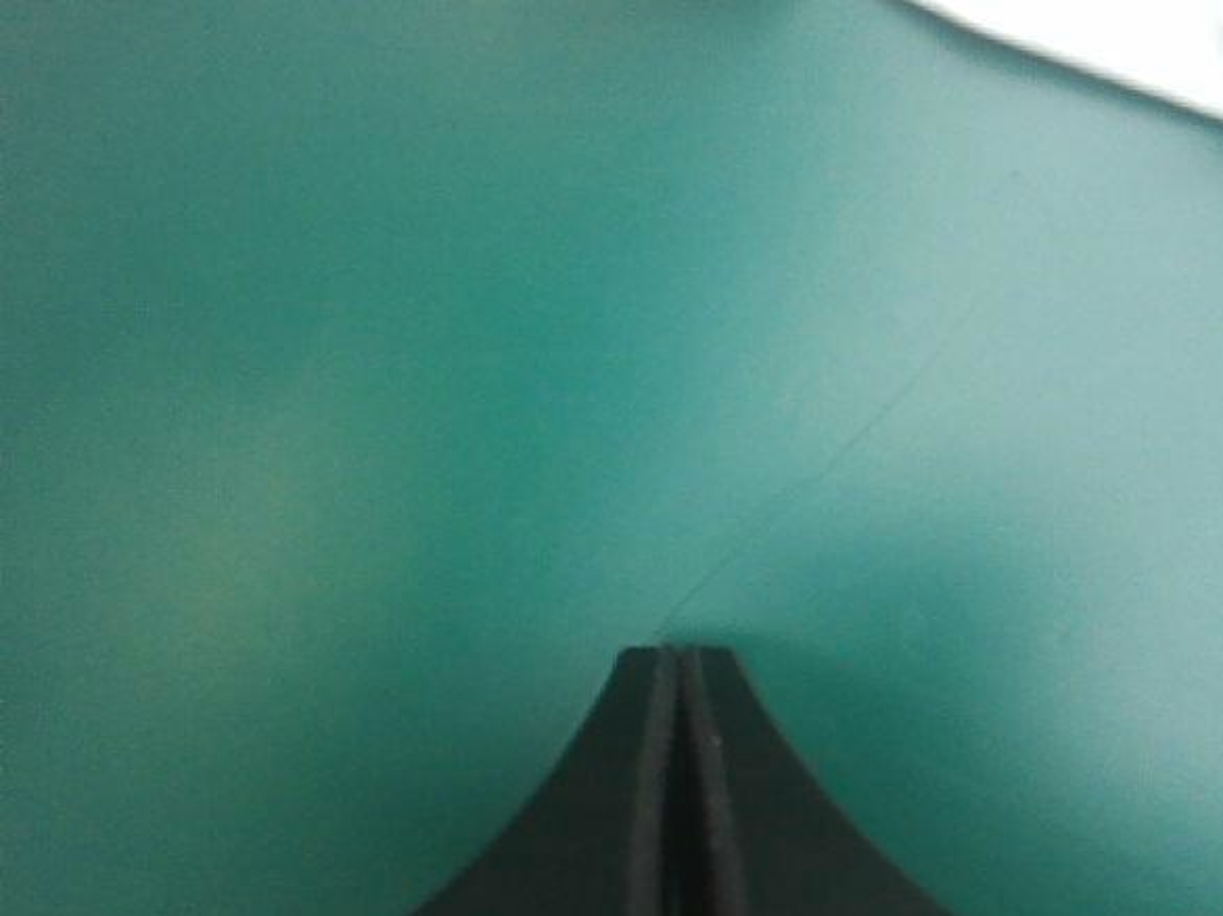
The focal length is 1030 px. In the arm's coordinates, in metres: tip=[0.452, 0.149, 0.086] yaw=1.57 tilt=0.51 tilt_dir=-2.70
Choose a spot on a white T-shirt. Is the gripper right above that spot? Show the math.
White T-shirt: at (1171, 42)
Where the gripper would land: (677, 725)
Gap right in the picture ≈ 0.055 m
Gap up in the picture ≈ 0.076 m
Picture right, in the arm's axes = (cos(yaw), sin(yaw)) = (cos(1.57), sin(1.57)) = (0.001, 1.000)
Picture up, in the arm's axes = (-sin(yaw), cos(yaw)) = (-1.000, 0.001)
Move = gap right × picture right + gap up × picture up = 0.055 × (0.001, 1.000) + 0.076 × (-1.000, 0.001) = (-0.076, 0.055) m
Goal = tip + move = (0.452, 0.149) + (-0.076, 0.055) = (0.376, 0.204) m
Distance to move = √((-0.076)² + 0.055²) = 0.094 m
Lined up (within 0.02 m)? 0.094 ≥ 0.02, so no
